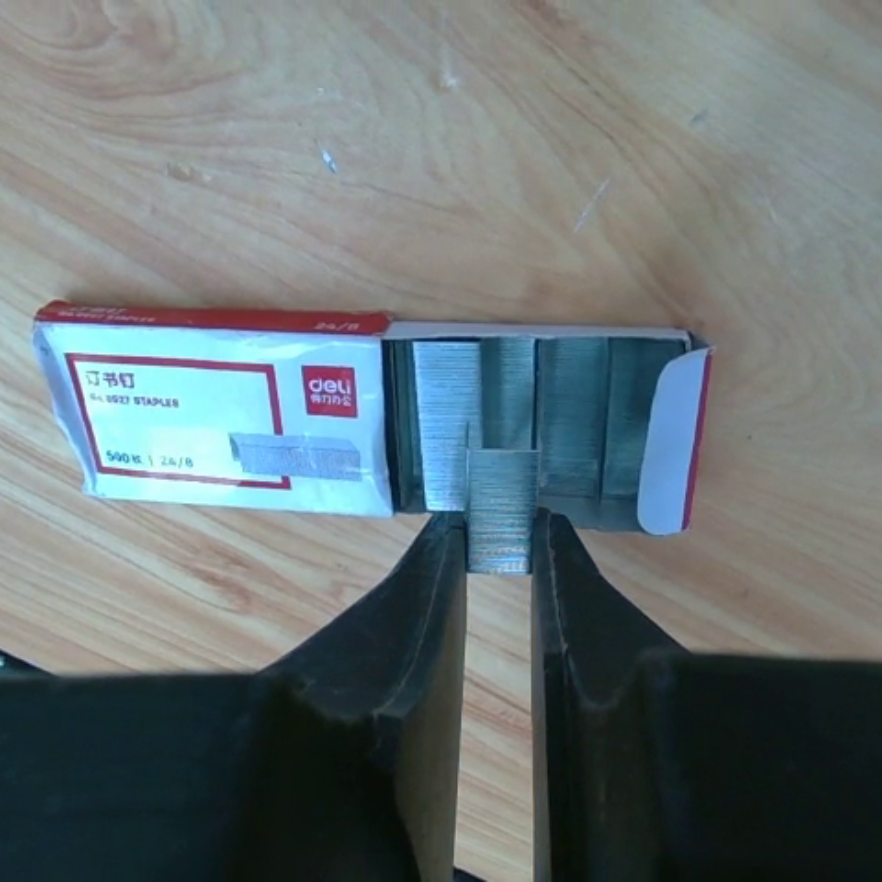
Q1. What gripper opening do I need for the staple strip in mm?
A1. 13 millimeters.

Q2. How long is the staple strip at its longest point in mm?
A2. 23 millimeters.

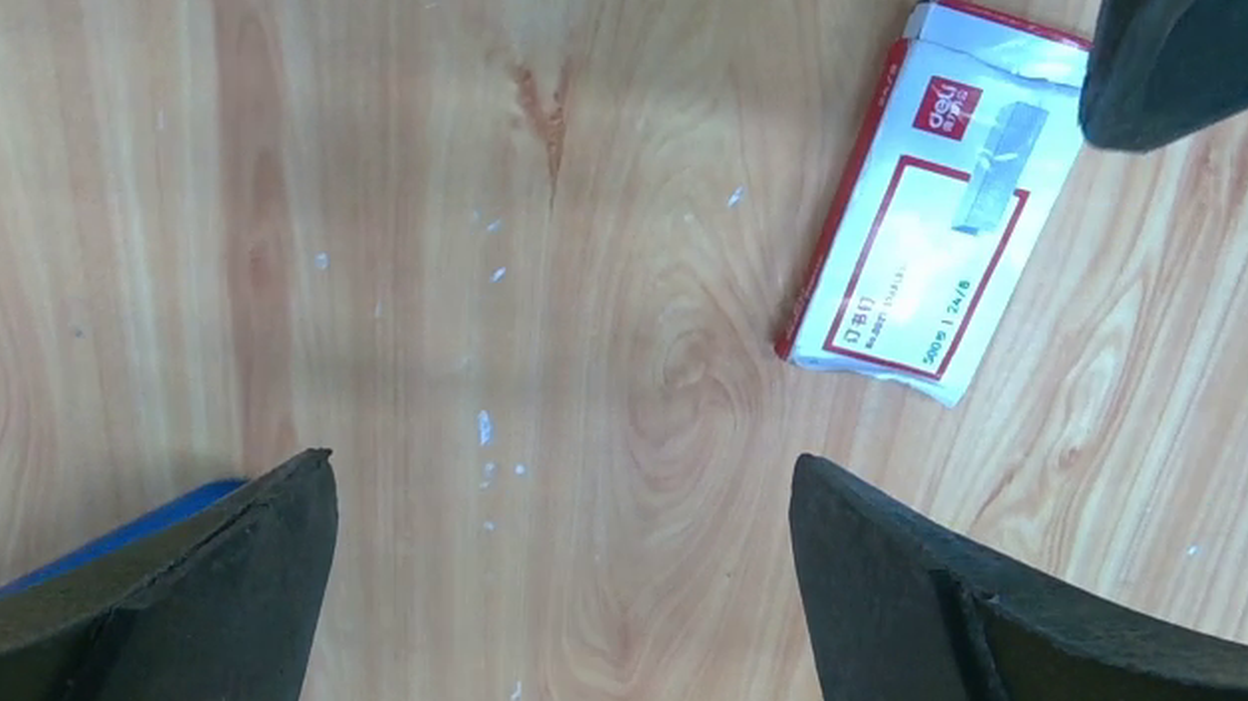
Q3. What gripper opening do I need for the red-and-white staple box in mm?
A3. 40 millimeters.

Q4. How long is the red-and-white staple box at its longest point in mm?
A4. 74 millimeters.

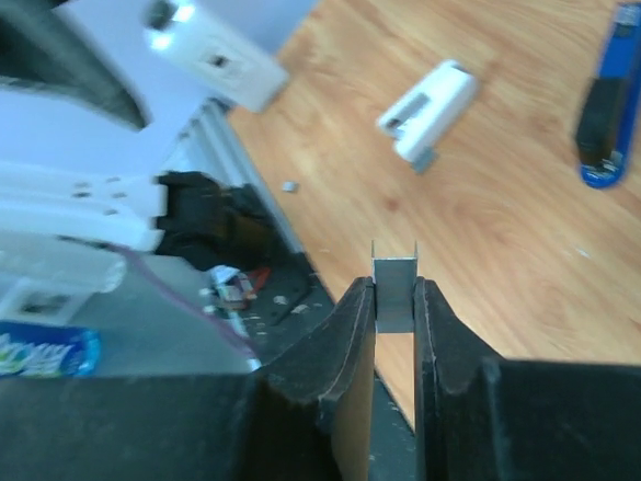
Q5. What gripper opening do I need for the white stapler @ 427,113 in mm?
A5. 56 millimeters.

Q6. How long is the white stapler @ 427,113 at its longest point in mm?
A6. 104 millimeters.

